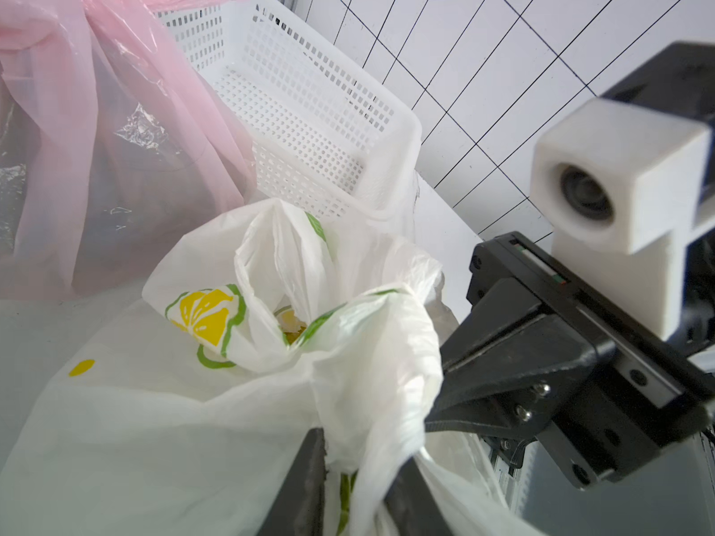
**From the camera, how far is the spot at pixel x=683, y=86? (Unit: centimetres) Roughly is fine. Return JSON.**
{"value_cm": 8}

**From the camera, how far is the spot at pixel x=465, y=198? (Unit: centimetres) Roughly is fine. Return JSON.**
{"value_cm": 66}

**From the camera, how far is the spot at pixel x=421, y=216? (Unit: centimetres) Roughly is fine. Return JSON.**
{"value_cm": 55}

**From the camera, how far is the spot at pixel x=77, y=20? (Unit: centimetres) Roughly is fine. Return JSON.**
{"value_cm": 14}

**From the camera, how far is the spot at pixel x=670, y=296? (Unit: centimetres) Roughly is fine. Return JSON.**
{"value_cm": 11}

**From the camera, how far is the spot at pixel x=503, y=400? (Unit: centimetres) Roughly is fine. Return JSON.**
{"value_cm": 15}

